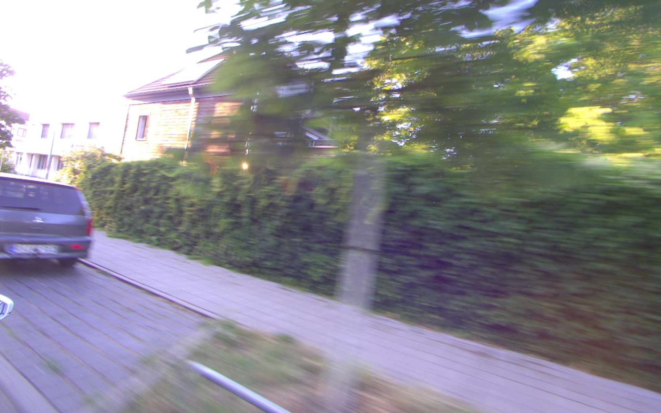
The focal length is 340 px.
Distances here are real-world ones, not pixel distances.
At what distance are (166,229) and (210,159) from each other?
26.1 feet

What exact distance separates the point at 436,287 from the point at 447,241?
31.1 inches

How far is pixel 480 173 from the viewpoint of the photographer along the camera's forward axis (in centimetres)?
206

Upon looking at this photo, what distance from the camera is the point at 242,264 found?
24.9 ft

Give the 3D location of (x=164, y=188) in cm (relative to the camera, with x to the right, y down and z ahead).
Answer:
(-468, -72, 946)

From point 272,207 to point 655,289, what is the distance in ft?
19.8

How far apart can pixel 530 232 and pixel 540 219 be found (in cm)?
41

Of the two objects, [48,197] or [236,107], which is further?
[48,197]

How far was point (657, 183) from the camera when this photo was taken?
4.10 metres

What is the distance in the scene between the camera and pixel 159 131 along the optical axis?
1571cm

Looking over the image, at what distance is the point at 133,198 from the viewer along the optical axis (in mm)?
10237

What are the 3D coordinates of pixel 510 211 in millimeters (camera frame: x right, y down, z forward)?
(2516, -57, 4783)

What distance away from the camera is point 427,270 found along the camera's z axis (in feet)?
19.3

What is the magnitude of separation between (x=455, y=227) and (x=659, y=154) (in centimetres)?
362

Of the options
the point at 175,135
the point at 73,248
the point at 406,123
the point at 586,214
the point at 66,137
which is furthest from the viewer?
the point at 66,137

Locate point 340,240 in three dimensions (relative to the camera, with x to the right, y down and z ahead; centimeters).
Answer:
(16, 46, 647)

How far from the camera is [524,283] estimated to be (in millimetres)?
4870

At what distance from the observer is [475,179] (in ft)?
6.73

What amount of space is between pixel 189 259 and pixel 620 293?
8174 mm

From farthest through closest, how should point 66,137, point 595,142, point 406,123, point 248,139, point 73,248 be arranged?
1. point 66,137
2. point 73,248
3. point 406,123
4. point 248,139
5. point 595,142

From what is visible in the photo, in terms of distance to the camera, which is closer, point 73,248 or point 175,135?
point 73,248

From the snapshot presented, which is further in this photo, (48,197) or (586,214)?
(48,197)

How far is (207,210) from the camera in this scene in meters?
8.22
